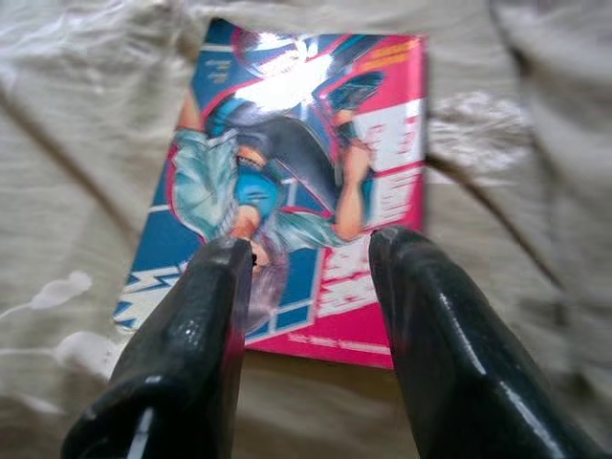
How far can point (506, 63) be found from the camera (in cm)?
22.6

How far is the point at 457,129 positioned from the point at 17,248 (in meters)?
0.263

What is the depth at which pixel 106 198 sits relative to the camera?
0.760 feet

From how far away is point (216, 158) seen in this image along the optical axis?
0.735 feet

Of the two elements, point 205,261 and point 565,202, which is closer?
point 205,261

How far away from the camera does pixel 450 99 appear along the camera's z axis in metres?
0.224

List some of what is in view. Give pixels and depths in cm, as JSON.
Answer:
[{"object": "book", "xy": [297, 143], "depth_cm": 22.2}]

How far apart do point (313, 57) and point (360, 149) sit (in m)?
0.077

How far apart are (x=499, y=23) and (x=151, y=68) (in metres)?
0.232

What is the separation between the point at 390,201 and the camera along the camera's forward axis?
0.203 m

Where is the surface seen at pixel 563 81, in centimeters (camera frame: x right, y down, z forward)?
(12.7, -7.0, 18.5)

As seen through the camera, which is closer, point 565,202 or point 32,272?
point 565,202

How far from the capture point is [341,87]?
23.5 cm

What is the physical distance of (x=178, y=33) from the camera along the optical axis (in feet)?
0.906

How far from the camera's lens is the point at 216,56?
0.845 feet

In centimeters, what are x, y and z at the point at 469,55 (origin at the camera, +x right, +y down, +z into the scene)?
(10.3, -10.5, 23.7)

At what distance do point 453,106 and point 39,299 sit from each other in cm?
25.7
